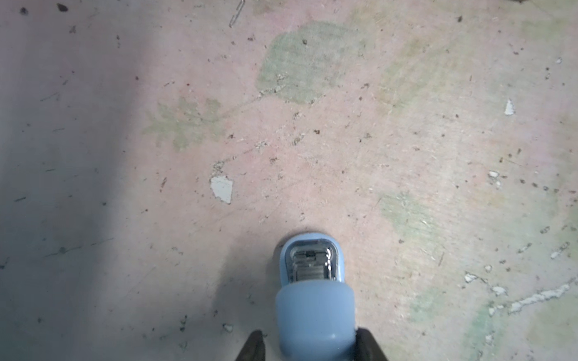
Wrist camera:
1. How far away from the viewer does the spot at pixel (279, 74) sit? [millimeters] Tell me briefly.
I'd estimate 125 mm.
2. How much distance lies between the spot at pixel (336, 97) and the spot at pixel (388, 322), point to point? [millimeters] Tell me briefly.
~101 mm
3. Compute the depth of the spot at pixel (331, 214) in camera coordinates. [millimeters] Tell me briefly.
About 128 mm.
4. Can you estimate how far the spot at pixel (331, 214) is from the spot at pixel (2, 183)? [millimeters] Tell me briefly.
Close to 144 mm.
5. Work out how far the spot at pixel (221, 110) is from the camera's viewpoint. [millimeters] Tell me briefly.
Roughly 127 mm.
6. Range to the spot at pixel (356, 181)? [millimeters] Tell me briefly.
Maybe 127 mm.
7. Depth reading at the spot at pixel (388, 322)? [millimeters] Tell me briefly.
I'd estimate 131 mm.
